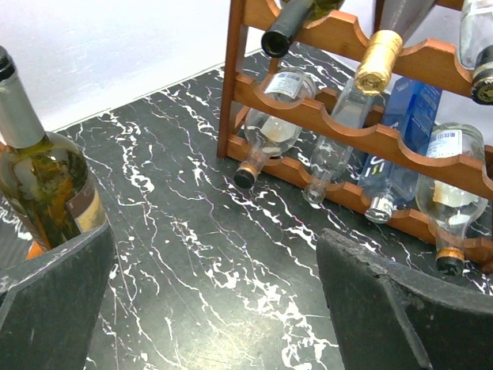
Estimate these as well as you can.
Operator: Numbering them 1 and 2 from the right in this photo, which gets number 1, the gold-printed cap at <385, 43> or the dark bottle at <292, 19>?
Robot: the gold-printed cap
Operator: If the gripper moved a little to the left in this view, would it get closer to the gold-printed cap at <385, 43>?
Robot: no
